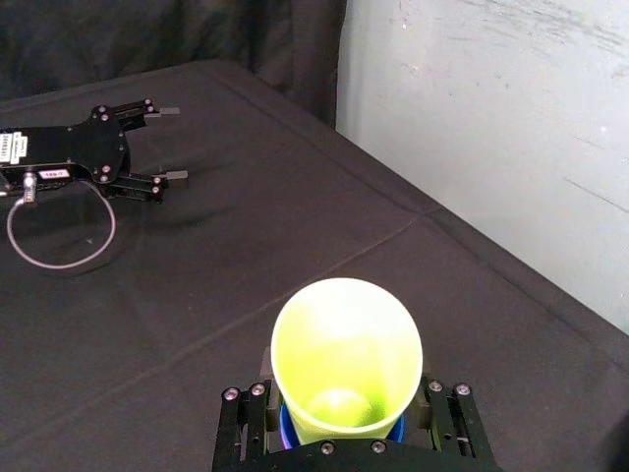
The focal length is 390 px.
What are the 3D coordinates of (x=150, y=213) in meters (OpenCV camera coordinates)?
(-0.192, -0.032, 0.442)

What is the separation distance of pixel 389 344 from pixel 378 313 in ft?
0.05

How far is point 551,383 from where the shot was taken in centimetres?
30.6

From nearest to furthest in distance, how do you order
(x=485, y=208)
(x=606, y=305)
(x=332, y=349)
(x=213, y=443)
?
(x=332, y=349) → (x=213, y=443) → (x=606, y=305) → (x=485, y=208)

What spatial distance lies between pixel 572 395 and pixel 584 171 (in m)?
0.39

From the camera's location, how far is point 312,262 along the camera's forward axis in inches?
15.58

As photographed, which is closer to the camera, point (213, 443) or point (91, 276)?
point (213, 443)

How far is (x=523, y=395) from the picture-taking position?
29.9cm

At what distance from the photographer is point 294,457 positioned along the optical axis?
118 millimetres

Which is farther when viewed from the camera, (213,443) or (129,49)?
(129,49)

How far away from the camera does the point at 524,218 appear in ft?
2.21

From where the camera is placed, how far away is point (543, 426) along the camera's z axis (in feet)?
0.93

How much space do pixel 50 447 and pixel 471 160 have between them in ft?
2.36

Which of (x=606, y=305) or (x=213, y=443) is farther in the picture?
(x=606, y=305)

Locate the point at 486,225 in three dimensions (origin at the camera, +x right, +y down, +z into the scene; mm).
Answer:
(328, -32, 754)

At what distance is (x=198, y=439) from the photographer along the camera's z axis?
27.4 centimetres

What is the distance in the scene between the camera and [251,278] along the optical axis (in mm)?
379

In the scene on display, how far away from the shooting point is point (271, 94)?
2.181 feet

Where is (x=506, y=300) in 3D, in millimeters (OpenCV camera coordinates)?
(178, 55, 364)

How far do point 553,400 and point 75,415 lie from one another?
1.190ft

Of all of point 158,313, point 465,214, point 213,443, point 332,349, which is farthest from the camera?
point 465,214

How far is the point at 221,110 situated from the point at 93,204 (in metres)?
0.26

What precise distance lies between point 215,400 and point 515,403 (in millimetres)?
230
